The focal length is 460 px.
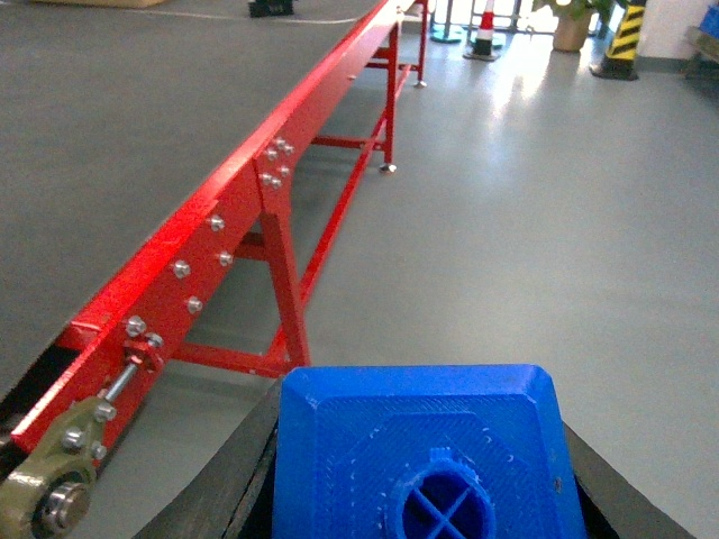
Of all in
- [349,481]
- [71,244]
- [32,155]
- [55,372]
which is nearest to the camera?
[349,481]

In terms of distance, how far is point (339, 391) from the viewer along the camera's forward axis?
6.7cm

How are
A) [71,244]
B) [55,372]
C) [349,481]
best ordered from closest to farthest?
[349,481] < [55,372] < [71,244]

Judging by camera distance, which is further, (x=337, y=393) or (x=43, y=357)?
(x=43, y=357)

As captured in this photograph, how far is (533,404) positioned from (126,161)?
2.336 ft

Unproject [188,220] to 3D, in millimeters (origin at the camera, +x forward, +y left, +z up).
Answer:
(523, 209, 72)

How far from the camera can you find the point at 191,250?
1.686 feet

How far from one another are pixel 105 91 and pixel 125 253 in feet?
1.886

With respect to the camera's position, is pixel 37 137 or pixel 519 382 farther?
pixel 37 137

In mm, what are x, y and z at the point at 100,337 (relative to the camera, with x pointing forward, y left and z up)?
(389, 231, -47)

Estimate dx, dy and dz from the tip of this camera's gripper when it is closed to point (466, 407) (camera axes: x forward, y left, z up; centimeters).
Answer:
(-3.4, -0.6, 0.4)

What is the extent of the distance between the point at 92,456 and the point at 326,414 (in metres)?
0.391

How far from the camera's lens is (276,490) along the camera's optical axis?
0.218 feet

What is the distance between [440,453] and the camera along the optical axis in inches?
2.56

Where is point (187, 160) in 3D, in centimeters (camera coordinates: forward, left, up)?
(64.6, 26.0, 17.6)

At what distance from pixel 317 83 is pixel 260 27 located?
49.9 centimetres

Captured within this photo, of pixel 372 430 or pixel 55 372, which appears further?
pixel 55 372

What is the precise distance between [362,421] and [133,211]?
55.8 cm

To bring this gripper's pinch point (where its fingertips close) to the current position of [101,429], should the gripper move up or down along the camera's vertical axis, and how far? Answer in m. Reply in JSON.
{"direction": "down", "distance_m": 0.102}

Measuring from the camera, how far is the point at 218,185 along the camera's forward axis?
23.15 inches

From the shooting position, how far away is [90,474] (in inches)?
13.40

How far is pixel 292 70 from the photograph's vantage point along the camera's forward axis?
38.04 inches

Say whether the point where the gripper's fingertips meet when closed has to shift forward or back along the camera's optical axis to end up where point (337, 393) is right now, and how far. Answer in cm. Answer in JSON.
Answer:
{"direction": "back", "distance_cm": 3.3}

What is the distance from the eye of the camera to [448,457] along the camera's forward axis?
6.5 centimetres

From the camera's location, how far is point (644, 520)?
0.203 feet

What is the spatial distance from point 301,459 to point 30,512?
34.8 centimetres

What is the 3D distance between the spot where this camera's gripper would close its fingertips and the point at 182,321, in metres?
0.464
